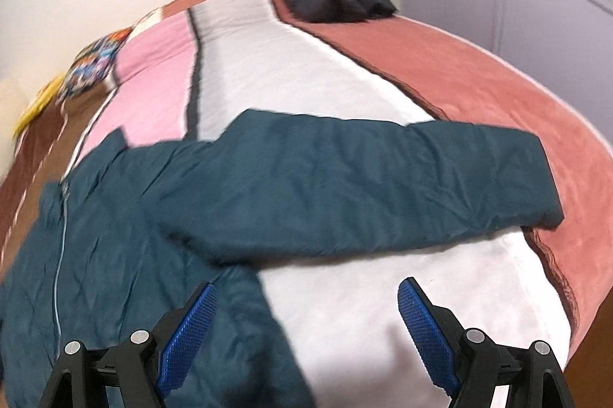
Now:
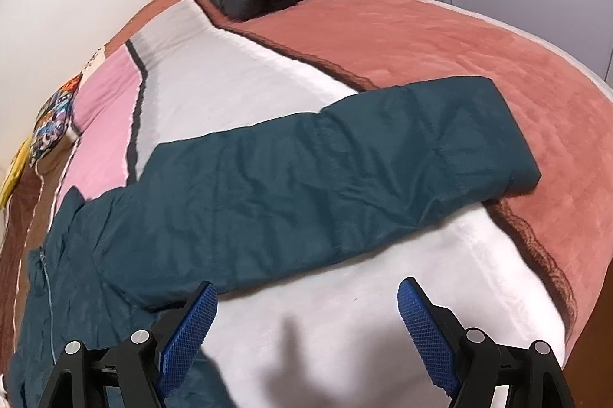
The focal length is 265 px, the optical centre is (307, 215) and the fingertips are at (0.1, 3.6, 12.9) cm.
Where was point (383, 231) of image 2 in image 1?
[457, 230]
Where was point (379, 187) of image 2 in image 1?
[454, 197]
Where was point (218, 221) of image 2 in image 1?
[314, 191]
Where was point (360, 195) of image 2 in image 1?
[439, 199]
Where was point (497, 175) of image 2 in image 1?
[537, 209]
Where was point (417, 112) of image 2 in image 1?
[485, 148]
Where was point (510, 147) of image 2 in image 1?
[546, 191]
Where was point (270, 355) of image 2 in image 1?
[348, 323]
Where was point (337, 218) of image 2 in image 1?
[422, 212]
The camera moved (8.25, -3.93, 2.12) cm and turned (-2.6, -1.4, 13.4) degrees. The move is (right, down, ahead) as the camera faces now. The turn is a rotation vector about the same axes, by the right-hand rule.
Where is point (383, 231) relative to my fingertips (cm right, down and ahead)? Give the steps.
In image 1: (457, 230)
Lens distortion: too large to triangulate
Depth by eye ~ 18.6 cm
Right of the camera ~ 5.5 cm
Down from the camera ~ 1.1 cm
Offset = (right, down, depth) - fingertips = (5.5, 1.1, 18.6) - (0.1, 3.6, 12.9) = (5.4, -2.5, 5.7) cm
Between the fingers? no
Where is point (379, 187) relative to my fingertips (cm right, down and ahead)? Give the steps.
In image 1: (454, 197)
Lens distortion: too large to triangulate
Depth by eye ~ 20.3 cm
Right of the camera ~ 5.7 cm
Down from the camera ~ -2.2 cm
Offset = (right, down, depth) - fingertips = (5.7, -2.2, 20.3) - (0.1, 3.6, 12.9) = (5.6, -5.8, 7.4) cm
Between the fingers? no
